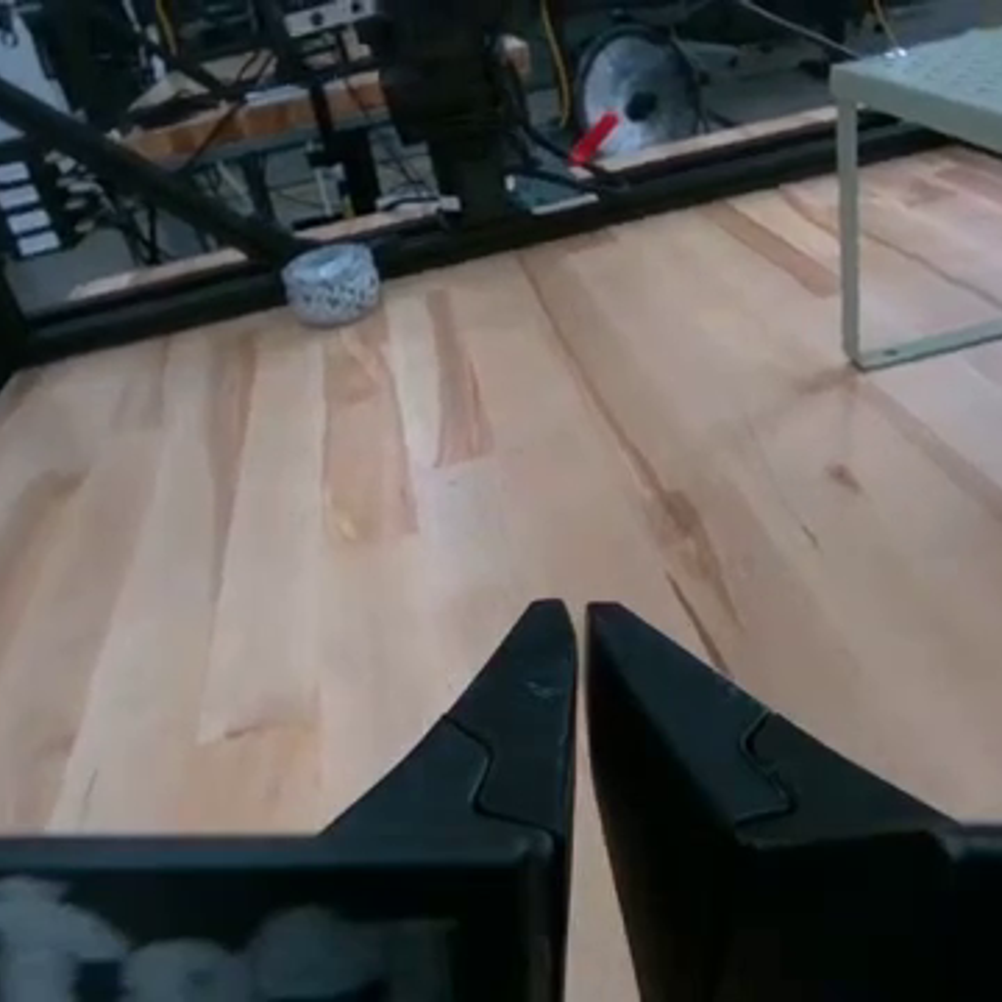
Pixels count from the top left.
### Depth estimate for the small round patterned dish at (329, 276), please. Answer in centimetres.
59.7 centimetres.

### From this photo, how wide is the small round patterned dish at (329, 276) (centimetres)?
6.1 centimetres.

